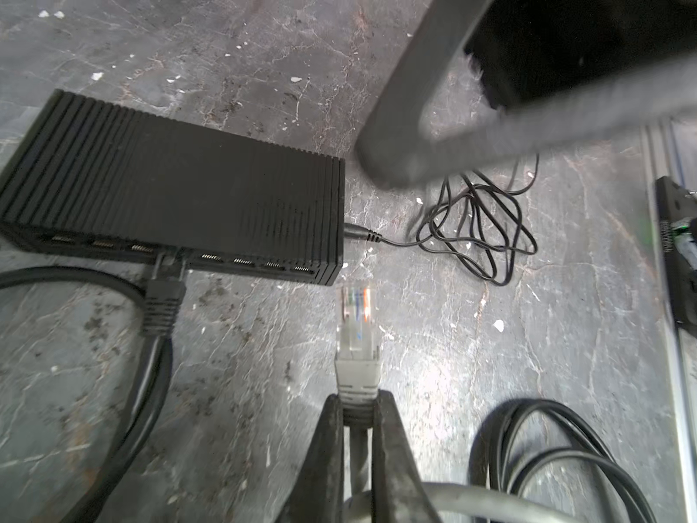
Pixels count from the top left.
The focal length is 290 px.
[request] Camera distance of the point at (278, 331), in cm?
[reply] 15.3
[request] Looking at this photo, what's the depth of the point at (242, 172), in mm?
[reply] 151
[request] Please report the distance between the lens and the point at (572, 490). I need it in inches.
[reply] 6.6
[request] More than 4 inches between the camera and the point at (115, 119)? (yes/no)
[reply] Yes.
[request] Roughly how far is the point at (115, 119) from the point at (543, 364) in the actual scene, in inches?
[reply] 11.0
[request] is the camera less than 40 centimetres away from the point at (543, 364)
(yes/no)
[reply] Yes.
